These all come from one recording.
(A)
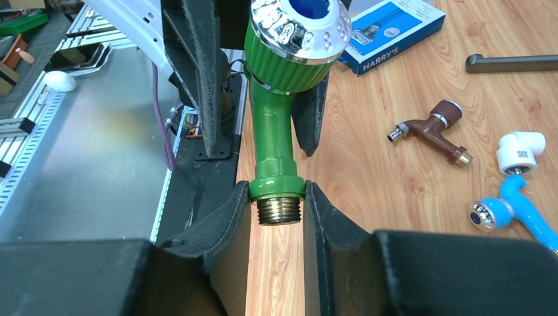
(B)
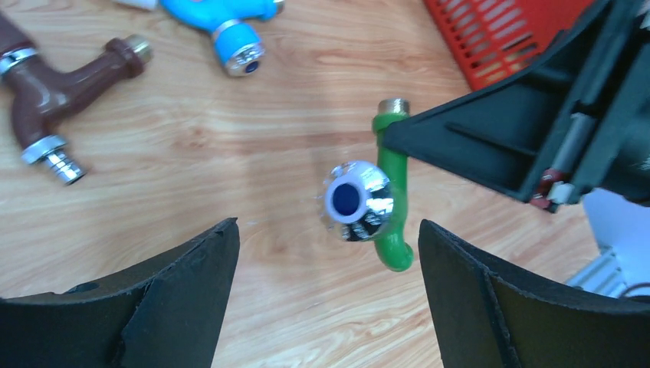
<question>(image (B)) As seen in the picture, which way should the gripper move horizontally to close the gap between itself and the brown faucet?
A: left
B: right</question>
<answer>A</answer>
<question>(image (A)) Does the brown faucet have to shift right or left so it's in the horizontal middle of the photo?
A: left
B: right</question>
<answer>A</answer>
